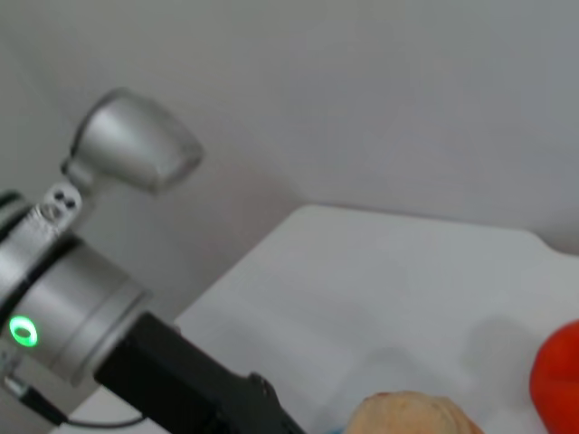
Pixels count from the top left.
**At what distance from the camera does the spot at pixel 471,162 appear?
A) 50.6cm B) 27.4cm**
A

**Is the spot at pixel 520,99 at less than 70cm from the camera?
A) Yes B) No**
A

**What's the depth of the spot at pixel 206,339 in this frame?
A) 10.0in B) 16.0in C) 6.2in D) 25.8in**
D

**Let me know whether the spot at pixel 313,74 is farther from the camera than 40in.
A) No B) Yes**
A

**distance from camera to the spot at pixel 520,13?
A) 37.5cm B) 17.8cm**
A

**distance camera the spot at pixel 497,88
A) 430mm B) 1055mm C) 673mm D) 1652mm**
A

